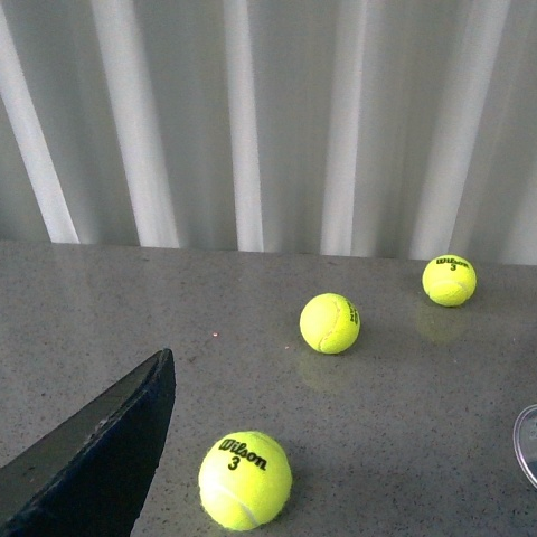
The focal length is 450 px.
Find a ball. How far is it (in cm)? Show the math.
Pixel: (244, 480)
Endpoints: (198, 481), (292, 481)
Apparent size = 292 - 198 = 94 px
Actual size ~ 6.8 cm
Distance from the camera = focal length * actual size / apparent size = 450 * 6.8 / 94 = 32.6 cm
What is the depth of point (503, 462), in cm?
39.6
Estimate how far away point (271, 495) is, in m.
0.314
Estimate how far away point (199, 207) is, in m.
0.698
